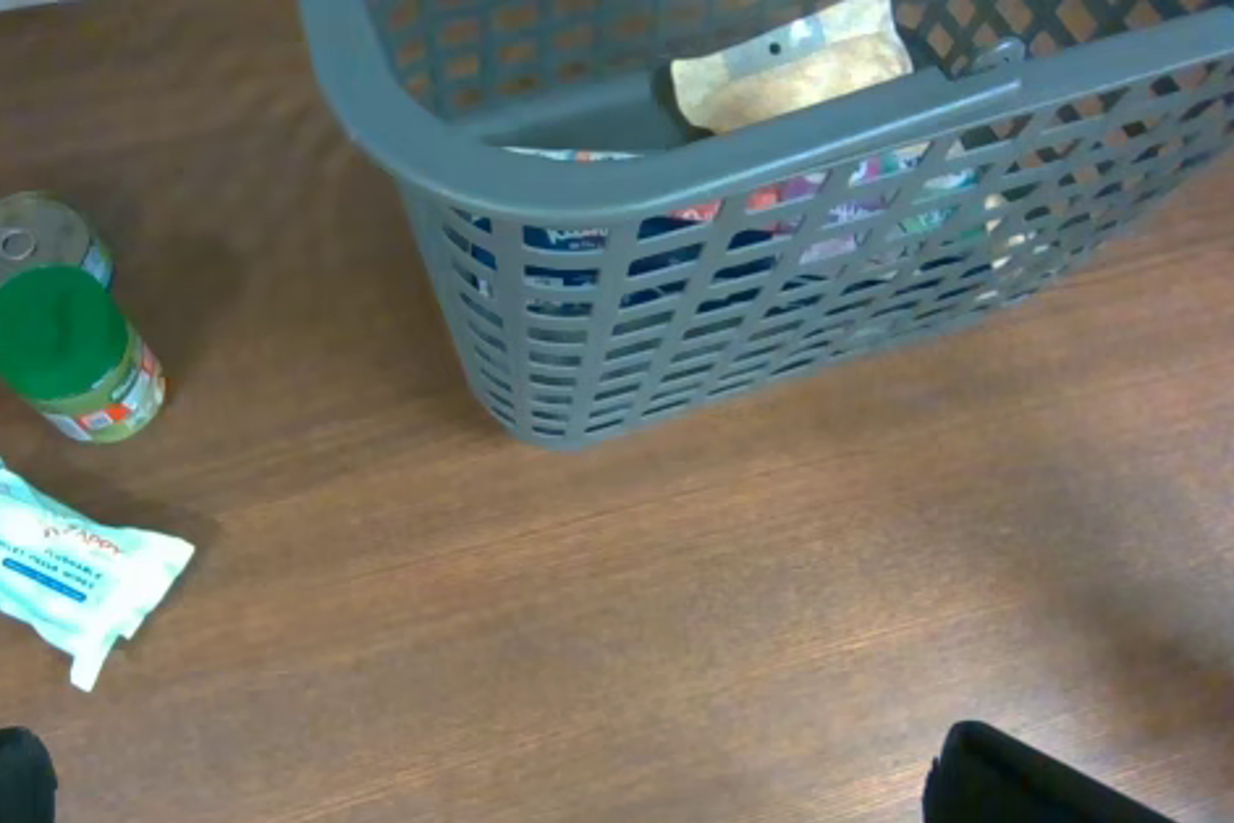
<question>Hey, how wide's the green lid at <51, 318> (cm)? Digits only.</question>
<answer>6.9</answer>
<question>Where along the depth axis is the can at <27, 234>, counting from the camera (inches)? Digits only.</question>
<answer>19.5</answer>
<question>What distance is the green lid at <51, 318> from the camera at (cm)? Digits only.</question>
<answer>41.8</answer>
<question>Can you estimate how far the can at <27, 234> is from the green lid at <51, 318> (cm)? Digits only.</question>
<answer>11.5</answer>
